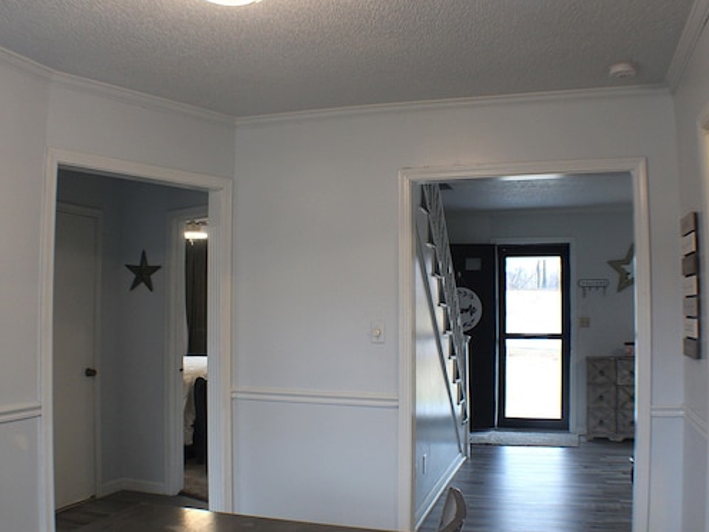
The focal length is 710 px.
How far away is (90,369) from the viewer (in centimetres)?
480

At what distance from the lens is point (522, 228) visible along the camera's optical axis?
8.00 metres

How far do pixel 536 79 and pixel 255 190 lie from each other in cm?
167

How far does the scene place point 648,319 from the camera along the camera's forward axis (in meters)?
3.37

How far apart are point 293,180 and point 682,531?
8.54 feet

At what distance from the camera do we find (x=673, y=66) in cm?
306

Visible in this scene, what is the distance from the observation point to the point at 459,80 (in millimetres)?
3352

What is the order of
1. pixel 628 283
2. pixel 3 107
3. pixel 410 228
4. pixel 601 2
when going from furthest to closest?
pixel 628 283 → pixel 410 228 → pixel 3 107 → pixel 601 2

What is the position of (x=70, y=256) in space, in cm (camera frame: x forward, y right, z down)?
(467, -188, -6)

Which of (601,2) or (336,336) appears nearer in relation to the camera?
(601,2)

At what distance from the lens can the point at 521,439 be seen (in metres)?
7.19

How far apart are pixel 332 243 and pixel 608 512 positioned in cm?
268

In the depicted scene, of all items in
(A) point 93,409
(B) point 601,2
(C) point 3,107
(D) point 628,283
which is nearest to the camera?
(B) point 601,2

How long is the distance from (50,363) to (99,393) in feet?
6.01

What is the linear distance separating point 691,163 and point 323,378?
2101mm

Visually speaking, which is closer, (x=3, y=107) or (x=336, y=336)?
(x=3, y=107)

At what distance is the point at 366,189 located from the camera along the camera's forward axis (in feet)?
12.7

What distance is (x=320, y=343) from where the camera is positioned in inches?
154

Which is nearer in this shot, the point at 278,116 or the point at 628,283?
the point at 278,116

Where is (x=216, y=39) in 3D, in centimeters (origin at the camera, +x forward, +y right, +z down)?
(280, -55, -90)

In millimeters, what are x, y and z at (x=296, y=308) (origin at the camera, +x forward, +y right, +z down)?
(3959, -324, 235)

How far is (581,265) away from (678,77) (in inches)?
192

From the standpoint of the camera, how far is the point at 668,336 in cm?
336
